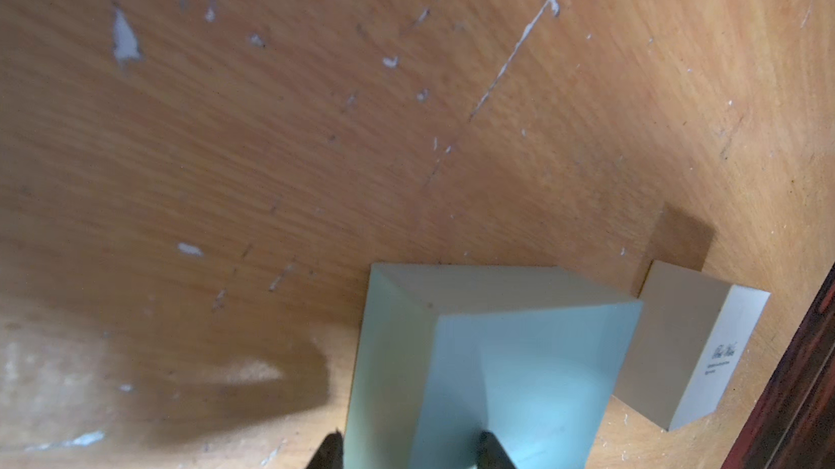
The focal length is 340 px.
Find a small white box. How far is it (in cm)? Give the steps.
Position in the image: (701, 314)
Edge pixels: (657, 425), (711, 277)
Apparent size = √((711 − 657)² + (425 − 277)²) = 158 px
True size ≈ 8.0 cm
Depth = focal length × true size / apparent size = 340 × 8.0 / 158 = 17.2 cm
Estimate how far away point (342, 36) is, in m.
0.080
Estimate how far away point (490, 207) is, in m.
0.119
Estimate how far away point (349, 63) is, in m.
0.083
